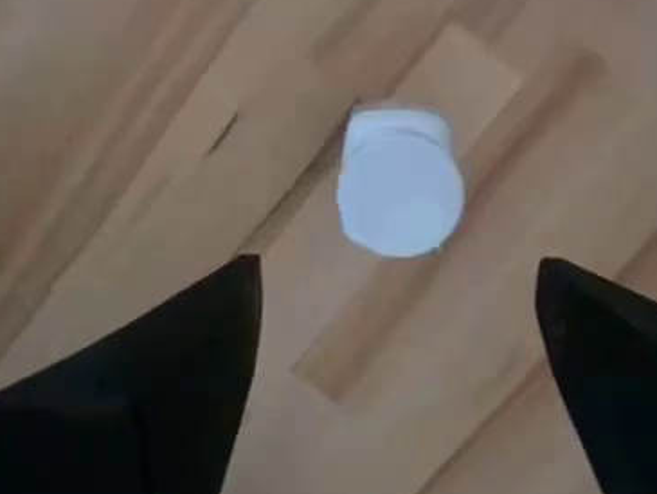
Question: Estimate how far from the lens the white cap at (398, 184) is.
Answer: 7.2 in

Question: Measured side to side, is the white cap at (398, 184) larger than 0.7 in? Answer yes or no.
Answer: yes

